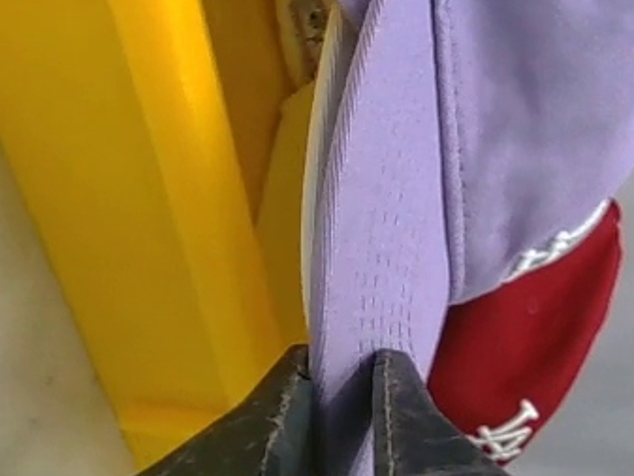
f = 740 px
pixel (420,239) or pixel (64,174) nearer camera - pixel (420,239)
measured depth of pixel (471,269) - 0.17 m
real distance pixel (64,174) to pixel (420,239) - 0.08 m
